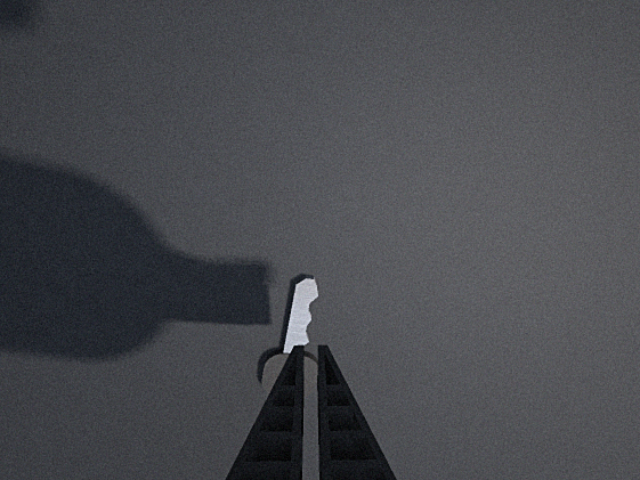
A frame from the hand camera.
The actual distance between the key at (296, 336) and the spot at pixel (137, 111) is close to 0.090 m.
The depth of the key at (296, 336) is 0.129 m.
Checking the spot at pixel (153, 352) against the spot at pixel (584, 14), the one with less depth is the spot at pixel (584, 14).
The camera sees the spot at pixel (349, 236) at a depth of 0.118 m.
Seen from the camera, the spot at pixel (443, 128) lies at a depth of 0.107 m.
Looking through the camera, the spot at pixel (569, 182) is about 0.115 m away.
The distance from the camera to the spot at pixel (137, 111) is 0.101 m.
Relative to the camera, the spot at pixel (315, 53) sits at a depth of 0.098 m.
